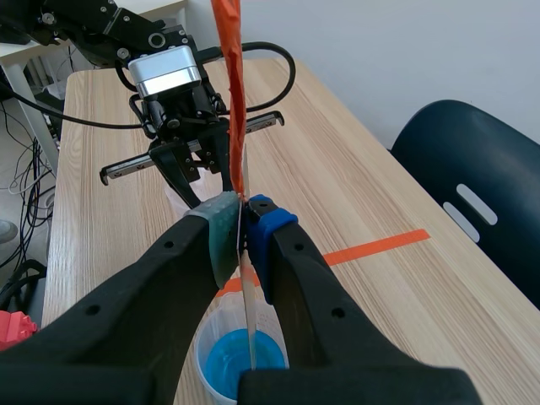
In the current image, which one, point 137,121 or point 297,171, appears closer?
point 297,171

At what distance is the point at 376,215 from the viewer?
54.1 cm

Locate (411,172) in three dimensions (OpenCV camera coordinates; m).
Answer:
(0.317, -0.066, 0.769)

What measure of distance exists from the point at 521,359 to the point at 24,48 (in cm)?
116.7

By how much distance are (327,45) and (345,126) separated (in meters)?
0.489

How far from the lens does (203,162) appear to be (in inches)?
11.59

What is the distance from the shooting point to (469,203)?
0.681m

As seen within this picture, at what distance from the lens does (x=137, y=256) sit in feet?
1.479

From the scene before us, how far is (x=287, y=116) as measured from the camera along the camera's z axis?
2.393 ft

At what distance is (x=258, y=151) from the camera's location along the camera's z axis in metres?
0.635

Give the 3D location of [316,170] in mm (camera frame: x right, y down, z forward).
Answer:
(76, -57, 609)

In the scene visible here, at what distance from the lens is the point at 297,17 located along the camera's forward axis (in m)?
1.067

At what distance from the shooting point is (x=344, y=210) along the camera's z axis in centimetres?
54.3

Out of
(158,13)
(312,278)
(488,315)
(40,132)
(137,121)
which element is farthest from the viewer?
(158,13)

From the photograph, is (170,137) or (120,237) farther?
(120,237)

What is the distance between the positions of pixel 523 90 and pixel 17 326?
3.688 feet

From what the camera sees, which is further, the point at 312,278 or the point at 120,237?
the point at 120,237

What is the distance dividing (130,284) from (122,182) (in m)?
0.527

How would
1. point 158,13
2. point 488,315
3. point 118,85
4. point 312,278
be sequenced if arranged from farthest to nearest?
1. point 158,13
2. point 118,85
3. point 488,315
4. point 312,278

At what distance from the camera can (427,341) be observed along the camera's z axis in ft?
1.311

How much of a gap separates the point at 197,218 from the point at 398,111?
110.0 cm

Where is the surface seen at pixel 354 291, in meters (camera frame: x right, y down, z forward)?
(0.106, 0.121, 0.439)

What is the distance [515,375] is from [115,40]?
548mm
